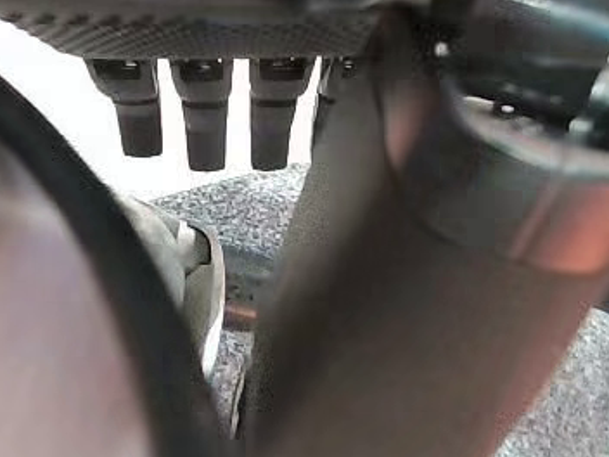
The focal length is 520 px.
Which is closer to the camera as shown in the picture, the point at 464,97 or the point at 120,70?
the point at 464,97

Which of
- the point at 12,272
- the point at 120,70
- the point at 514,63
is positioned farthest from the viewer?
the point at 120,70

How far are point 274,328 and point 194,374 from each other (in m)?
0.030

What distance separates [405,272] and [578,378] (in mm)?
597

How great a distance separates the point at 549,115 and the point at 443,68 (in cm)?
1.4

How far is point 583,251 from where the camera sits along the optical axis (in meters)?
0.066

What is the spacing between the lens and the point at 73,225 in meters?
0.081

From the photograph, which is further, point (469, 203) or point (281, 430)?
point (281, 430)

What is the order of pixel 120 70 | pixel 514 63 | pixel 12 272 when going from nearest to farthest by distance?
pixel 514 63
pixel 12 272
pixel 120 70

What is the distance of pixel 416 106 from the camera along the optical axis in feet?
0.205

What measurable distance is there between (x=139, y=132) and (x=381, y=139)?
0.110 meters

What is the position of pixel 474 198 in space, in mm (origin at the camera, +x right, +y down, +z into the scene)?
(19, -4, 62)

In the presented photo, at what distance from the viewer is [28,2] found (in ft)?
0.208

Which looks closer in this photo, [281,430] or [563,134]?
[563,134]

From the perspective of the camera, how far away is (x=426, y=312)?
0.241 feet

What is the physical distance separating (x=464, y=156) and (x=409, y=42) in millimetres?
16

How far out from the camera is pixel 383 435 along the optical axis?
9.0cm

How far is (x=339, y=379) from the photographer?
0.280 feet

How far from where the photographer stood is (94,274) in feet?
0.239

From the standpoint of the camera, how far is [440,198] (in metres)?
0.063

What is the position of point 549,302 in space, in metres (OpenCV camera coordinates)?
(0.031, 0.009, 0.071)

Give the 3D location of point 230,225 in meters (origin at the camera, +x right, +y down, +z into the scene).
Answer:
(-0.069, -0.002, 0.492)

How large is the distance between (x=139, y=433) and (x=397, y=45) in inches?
4.17
